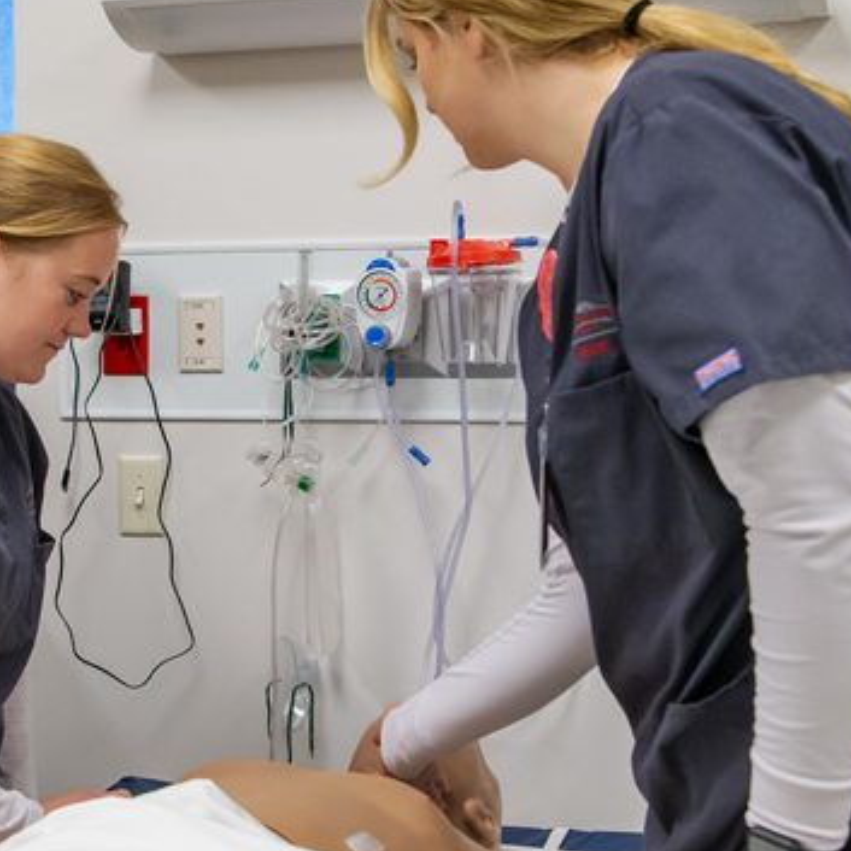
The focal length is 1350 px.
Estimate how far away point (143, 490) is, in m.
2.117
